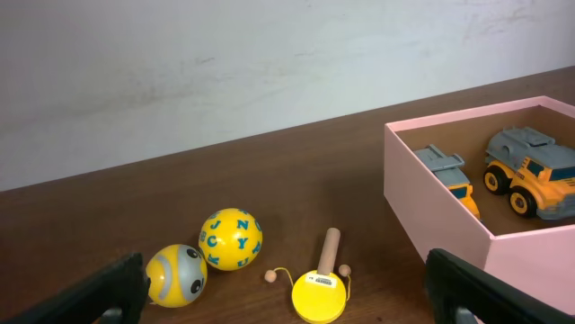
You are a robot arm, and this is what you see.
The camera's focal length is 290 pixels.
To reach the face ball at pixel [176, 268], which way would the truck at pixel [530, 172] need to slide across the image, right or left?
A: left
B: right
Answer: A
Judging by the image, which way, down or up, should the face ball go to reach the truck?
A: up
B: down
Answer: A
